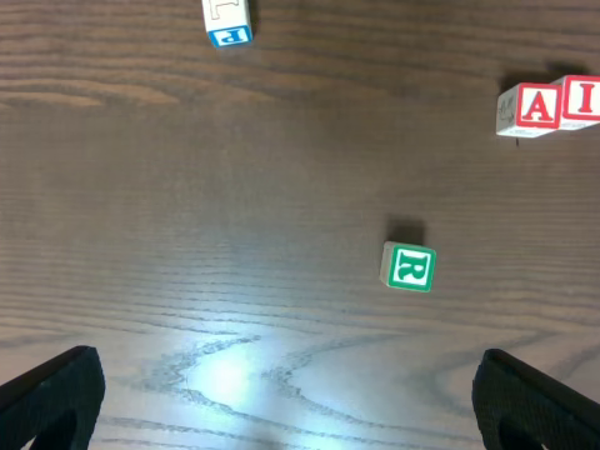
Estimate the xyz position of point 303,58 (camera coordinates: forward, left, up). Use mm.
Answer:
(308, -2, 127)

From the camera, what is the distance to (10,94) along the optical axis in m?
0.312

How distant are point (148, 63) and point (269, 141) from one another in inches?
4.45

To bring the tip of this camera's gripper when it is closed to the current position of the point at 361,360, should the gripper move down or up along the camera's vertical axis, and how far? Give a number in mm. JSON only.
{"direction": "down", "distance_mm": 71}

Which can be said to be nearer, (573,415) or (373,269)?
(573,415)

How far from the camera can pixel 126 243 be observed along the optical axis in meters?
0.314

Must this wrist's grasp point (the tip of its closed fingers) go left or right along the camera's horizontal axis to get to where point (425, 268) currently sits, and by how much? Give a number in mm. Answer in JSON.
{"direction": "right", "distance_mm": 91}

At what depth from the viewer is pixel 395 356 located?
0.315 m

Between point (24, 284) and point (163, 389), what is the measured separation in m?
0.140

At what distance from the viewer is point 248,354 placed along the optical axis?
316 mm

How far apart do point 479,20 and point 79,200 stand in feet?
1.103

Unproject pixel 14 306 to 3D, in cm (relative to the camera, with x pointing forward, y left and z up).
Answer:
(31.7, 23.2, -6.6)

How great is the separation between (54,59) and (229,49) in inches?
5.50

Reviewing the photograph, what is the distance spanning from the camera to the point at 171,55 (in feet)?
1.015

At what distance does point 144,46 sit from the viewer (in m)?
0.309

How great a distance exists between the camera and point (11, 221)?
31.5cm

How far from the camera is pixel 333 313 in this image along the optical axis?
0.315 metres

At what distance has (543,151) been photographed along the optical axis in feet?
1.014

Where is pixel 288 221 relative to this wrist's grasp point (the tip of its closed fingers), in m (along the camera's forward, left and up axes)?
(0.218, 0.005, 0.036)

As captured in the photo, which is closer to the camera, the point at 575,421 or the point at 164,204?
the point at 575,421

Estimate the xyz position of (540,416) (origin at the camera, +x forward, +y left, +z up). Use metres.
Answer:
(0.073, -0.043, -0.034)

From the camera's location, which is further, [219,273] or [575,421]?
[219,273]

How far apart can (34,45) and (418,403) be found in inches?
16.19

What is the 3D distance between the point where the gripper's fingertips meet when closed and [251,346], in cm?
23.2

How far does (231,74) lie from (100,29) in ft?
0.361
